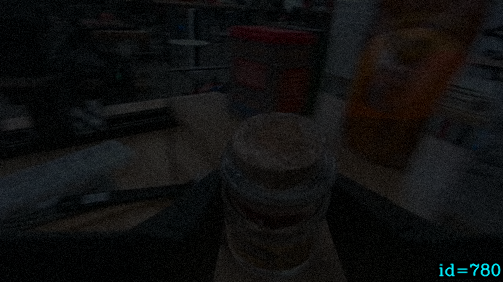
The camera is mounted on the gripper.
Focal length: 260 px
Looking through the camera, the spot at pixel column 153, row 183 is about 14.9 inches away.
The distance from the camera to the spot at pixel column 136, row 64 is 151.8 inches.
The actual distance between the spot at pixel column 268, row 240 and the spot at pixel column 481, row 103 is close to 39.7 inches.
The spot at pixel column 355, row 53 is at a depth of 38.7 inches.
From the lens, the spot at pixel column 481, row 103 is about 30.9 inches away.
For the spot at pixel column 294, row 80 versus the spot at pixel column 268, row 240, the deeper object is the spot at pixel column 294, row 80.
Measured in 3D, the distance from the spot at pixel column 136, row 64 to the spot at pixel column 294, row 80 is 165.6 inches.
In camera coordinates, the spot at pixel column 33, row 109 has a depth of 15.9 inches.
